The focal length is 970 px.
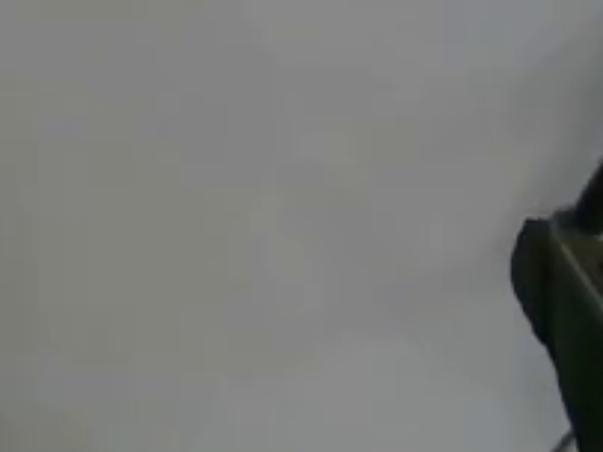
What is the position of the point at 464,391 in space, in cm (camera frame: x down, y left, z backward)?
(6.3, -5.9, -38.8)

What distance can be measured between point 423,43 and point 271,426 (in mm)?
200

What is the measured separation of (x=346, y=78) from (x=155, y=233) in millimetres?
108

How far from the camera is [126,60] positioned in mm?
339

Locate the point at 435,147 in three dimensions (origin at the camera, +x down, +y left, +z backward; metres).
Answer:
(-0.025, -0.040, -0.327)

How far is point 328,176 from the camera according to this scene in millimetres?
345

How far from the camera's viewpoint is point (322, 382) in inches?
16.09

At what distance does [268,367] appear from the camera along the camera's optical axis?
414 millimetres

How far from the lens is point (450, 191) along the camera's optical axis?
33.5 centimetres

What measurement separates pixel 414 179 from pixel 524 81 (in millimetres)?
49

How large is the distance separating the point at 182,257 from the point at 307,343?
0.198 ft

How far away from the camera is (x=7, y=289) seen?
435mm

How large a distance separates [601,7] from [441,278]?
10.9 centimetres

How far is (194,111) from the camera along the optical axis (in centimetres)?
34.4

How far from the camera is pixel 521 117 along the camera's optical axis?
31.3 cm

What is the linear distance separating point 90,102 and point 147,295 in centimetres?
9.4

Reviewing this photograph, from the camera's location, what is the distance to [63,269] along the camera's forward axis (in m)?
0.414

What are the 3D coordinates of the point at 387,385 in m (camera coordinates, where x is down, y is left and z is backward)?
(0.063, -0.032, -0.399)
